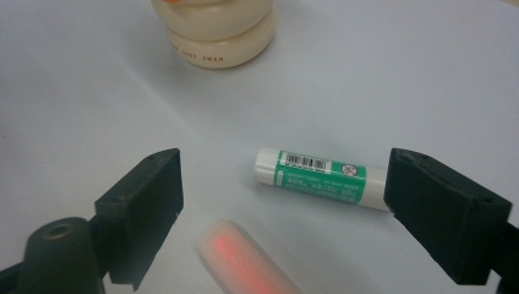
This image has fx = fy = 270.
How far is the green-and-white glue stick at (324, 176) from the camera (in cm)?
17.2
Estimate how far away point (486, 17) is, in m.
0.25
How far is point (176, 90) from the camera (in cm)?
23.7
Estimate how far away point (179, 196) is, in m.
0.10
